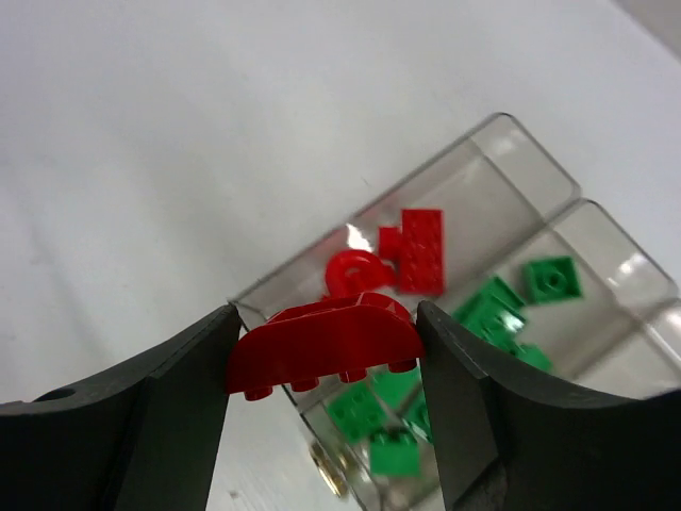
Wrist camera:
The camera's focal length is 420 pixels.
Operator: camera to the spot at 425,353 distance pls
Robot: 0.128 metres
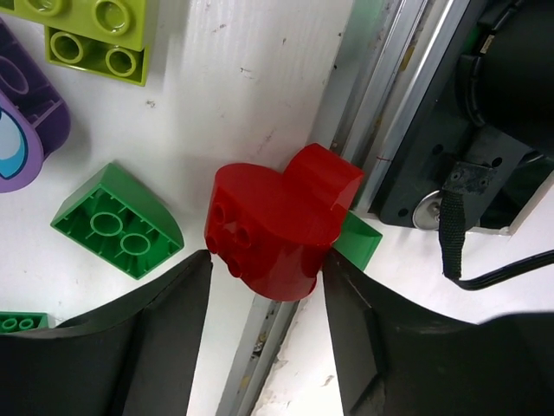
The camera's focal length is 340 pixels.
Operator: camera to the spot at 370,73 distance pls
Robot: 0.171 metres
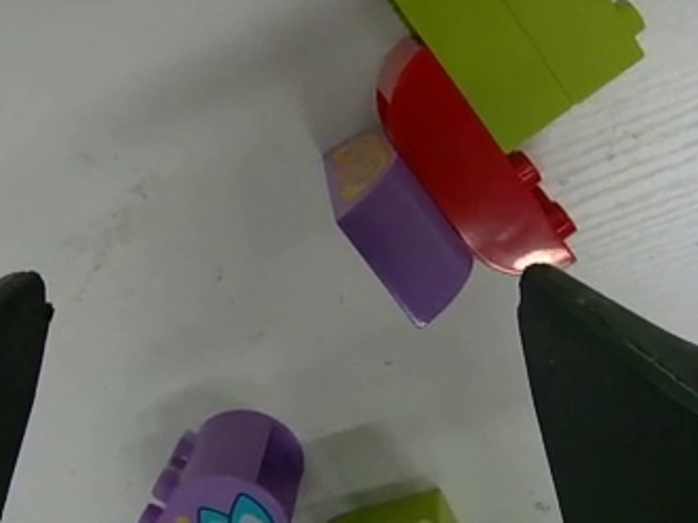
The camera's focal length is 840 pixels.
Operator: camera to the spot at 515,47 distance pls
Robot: 0.183 metres
